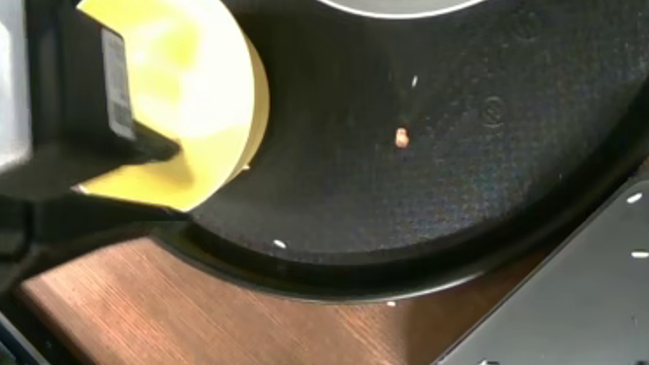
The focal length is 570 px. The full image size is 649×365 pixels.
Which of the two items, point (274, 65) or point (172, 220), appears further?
point (274, 65)

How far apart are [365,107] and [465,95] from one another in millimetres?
50

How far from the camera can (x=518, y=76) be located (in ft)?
0.891

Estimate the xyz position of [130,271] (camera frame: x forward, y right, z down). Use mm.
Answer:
(350, -121, 55)

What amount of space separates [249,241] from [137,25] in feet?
0.432

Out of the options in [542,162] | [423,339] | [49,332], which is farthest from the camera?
[49,332]

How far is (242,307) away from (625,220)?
0.204m

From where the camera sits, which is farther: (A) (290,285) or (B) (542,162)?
(A) (290,285)

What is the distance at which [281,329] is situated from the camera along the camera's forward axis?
1.055 feet

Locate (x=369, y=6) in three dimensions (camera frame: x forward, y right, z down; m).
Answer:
(0.279, 0.022, -0.085)

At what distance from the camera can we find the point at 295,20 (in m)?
0.305

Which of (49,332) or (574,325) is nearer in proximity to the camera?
(574,325)

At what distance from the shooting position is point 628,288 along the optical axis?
26.3 centimetres

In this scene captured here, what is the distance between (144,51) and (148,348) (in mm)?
180

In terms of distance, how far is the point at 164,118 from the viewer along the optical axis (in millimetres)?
303

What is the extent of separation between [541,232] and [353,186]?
0.311 feet

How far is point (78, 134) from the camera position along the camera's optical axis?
5.52 inches

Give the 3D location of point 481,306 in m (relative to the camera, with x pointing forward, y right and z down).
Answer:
(0.285, 0.079, 0.062)

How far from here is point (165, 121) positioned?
0.302m

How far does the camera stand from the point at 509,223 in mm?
273

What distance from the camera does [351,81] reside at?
0.974ft

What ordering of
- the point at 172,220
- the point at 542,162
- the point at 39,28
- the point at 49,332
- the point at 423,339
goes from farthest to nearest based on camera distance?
1. the point at 49,332
2. the point at 423,339
3. the point at 542,162
4. the point at 172,220
5. the point at 39,28

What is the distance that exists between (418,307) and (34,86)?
21.9 cm
